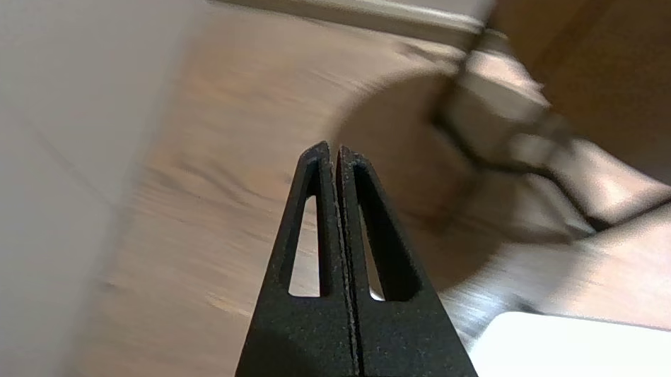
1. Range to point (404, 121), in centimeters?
81.8 cm
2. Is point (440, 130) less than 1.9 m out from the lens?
yes
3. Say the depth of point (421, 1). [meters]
0.819 m
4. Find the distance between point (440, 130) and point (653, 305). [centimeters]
42.0 cm
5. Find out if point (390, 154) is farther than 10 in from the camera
yes
